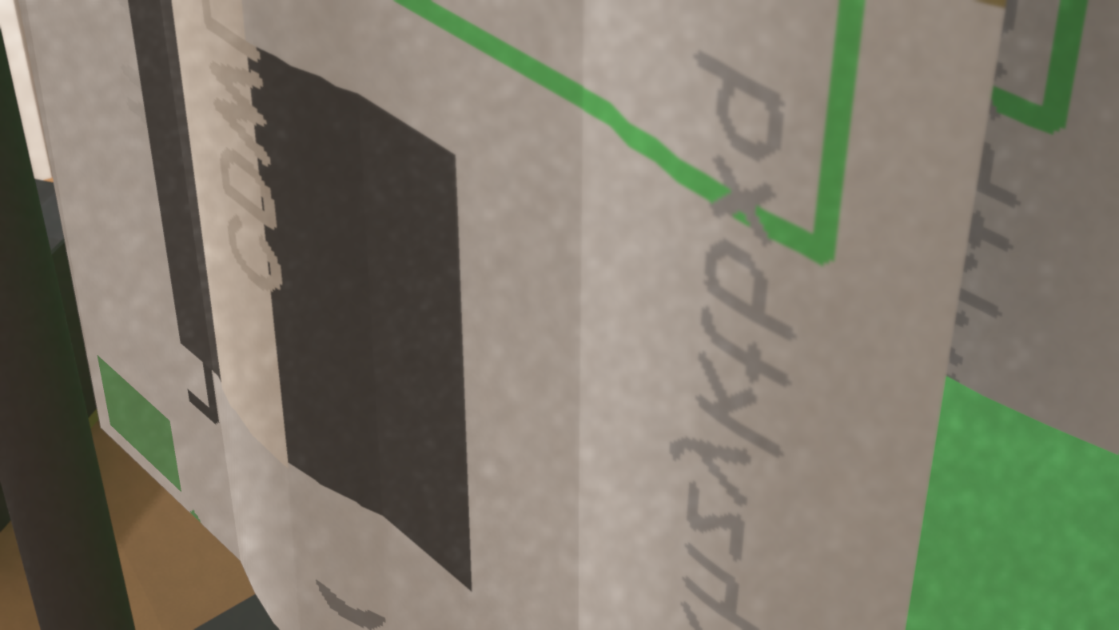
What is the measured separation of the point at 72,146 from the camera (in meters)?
0.295

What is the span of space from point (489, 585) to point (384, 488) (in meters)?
0.023

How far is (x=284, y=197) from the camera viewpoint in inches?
9.38

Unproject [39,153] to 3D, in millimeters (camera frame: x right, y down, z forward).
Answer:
(-590, -183, 2054)

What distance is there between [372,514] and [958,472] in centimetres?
20.4

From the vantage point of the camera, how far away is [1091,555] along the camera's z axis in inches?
15.66

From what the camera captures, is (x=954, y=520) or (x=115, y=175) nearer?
(x=115, y=175)

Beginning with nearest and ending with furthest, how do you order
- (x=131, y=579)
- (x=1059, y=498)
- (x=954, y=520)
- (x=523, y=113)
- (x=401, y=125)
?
(x=523, y=113) < (x=401, y=125) < (x=1059, y=498) < (x=954, y=520) < (x=131, y=579)

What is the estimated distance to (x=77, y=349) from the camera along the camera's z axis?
1.989 feet

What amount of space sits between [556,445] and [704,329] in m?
0.042

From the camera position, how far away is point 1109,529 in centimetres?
39.0

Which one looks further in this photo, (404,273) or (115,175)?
(115,175)

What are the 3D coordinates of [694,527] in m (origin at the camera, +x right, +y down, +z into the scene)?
(0.014, 0.023, 0.193)

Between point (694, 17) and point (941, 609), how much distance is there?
317 mm

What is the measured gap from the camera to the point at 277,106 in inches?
9.05

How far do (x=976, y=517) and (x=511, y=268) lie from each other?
248 mm

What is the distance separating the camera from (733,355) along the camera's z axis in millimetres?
176

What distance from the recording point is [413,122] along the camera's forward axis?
211mm

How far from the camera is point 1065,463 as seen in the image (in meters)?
0.393

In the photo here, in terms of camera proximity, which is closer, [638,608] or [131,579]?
[638,608]

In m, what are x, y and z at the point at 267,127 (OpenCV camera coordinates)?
(-0.038, -0.024, 0.234)

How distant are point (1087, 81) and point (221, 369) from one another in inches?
6.00

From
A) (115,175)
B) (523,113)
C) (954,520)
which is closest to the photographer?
(523,113)
